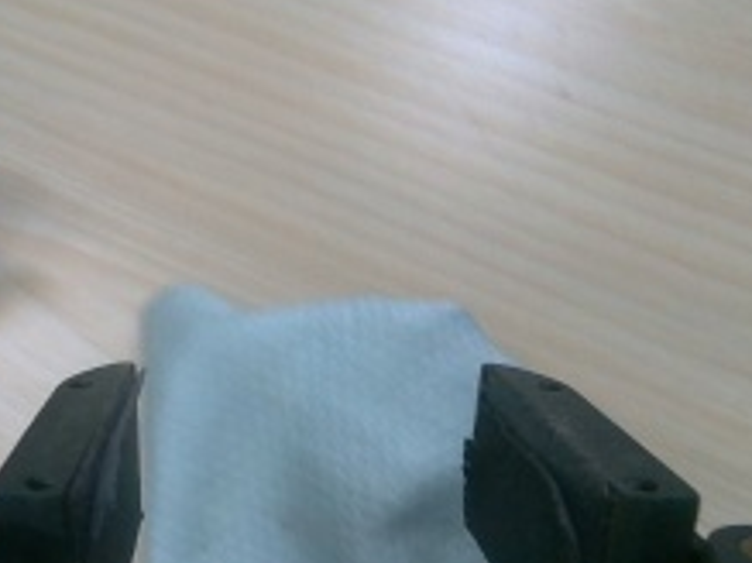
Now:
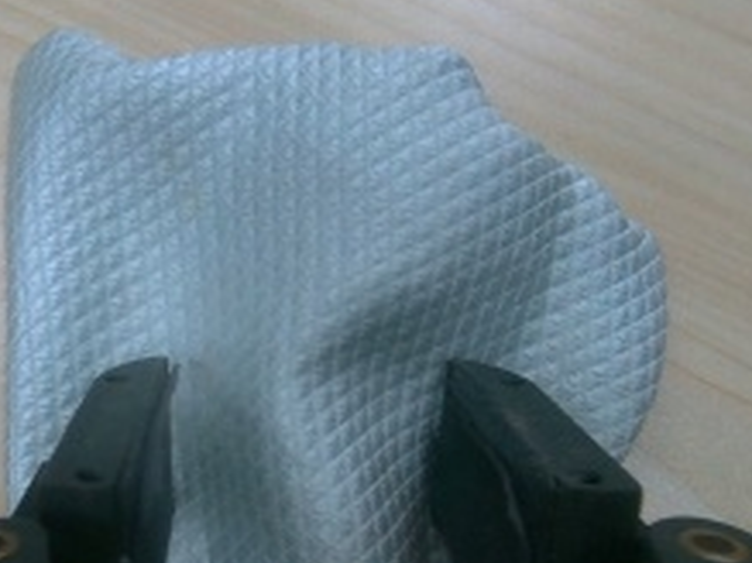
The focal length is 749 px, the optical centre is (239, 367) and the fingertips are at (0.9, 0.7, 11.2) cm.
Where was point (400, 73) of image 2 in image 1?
[423, 318]
